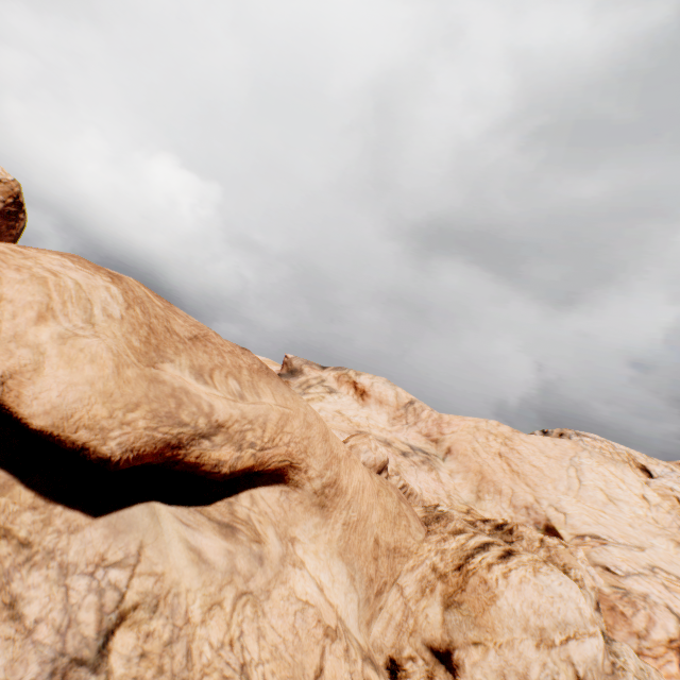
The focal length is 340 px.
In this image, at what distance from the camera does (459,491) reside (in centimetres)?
2178

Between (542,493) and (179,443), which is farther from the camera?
(542,493)

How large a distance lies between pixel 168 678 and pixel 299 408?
4.92 m

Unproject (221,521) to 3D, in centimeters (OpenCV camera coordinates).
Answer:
(-220, 336, 631)

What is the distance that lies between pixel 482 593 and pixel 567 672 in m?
1.90

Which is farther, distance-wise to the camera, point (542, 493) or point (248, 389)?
point (542, 493)

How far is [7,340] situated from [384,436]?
2352 centimetres

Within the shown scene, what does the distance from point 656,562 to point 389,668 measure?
14780 mm

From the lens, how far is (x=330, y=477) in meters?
8.49

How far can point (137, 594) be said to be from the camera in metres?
4.94

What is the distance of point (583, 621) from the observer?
7828 mm

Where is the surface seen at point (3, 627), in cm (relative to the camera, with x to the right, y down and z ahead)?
(-398, 340, 402)

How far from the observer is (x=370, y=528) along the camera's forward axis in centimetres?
904

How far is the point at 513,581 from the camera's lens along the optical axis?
8.21 meters

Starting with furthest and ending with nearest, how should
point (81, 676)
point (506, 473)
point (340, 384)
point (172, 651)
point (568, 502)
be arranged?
point (340, 384)
point (506, 473)
point (568, 502)
point (172, 651)
point (81, 676)

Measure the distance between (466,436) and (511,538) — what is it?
14.4 m

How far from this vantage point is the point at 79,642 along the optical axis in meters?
4.27

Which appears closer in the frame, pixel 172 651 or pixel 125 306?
pixel 172 651

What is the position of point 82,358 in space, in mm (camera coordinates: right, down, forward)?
(-3842, 277, 5070)

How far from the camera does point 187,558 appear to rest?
220 inches

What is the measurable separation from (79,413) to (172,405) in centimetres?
124

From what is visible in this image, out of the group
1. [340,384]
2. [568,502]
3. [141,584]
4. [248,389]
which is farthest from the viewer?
[340,384]

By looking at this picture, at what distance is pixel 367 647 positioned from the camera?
7637 millimetres
